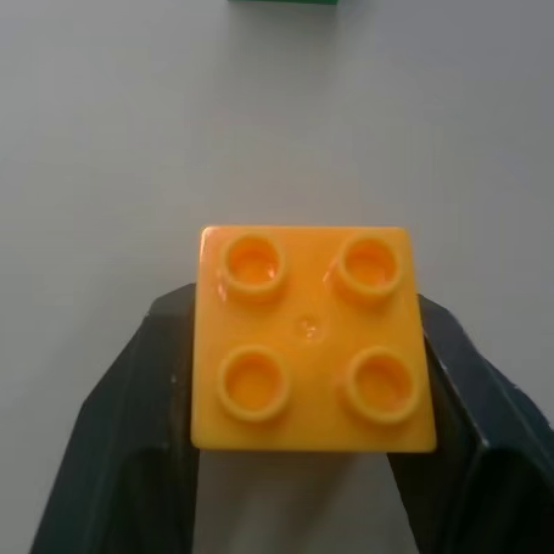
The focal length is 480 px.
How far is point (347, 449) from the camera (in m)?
0.066
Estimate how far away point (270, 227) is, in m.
0.077
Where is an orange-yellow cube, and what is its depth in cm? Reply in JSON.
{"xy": [308, 335], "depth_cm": 7.0}
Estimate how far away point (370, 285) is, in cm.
7.4
